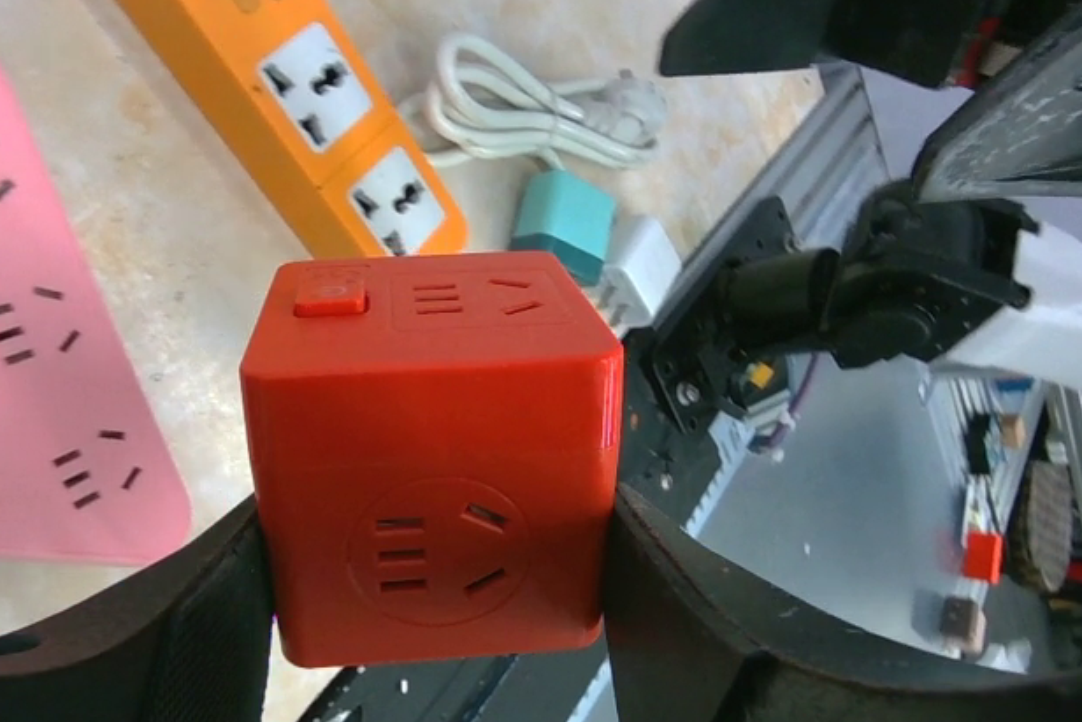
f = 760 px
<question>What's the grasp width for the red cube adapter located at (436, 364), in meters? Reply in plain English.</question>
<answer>Roughly 0.057 m.</answer>
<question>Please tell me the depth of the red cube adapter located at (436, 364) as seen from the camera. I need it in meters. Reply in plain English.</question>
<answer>0.112 m or so.</answer>
